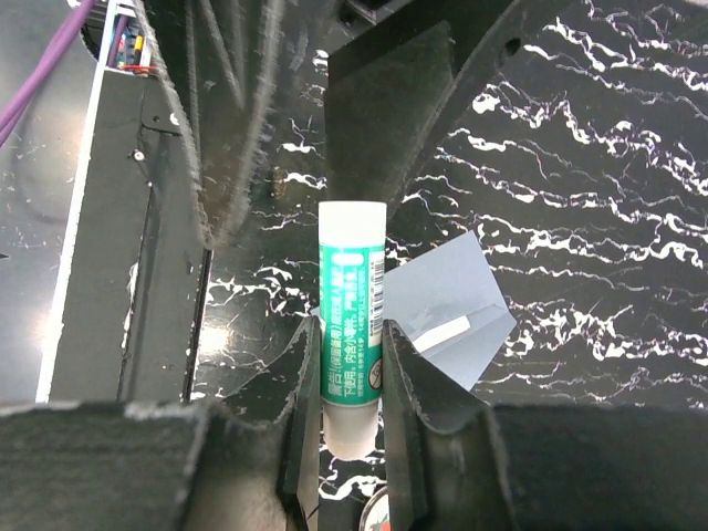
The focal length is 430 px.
Is the surface at column 10, row 169 nearer the camera than the surface at column 326, row 481, or is it the reverse?
The surface at column 326, row 481
what is distance between the surface at column 10, row 169 and the surface at column 281, row 228
258 mm
Work out how far the surface at column 281, row 228 is from the camera's viewpoint.
469 mm
So how far is the surface at column 326, row 481 from the surface at column 350, row 164?
95 mm
Does the surface at column 350, row 164 appear closer to the camera than the surface at column 349, row 268 in this picture? Reply YES or NO.
NO
How far does the camera sit from the surface at column 354, row 440?
131 mm
Between the surface at column 540, row 272 and the surface at column 354, row 440, how far is it?
480 mm
From where this photo was taken, how far away is the surface at column 540, row 272?
549 mm
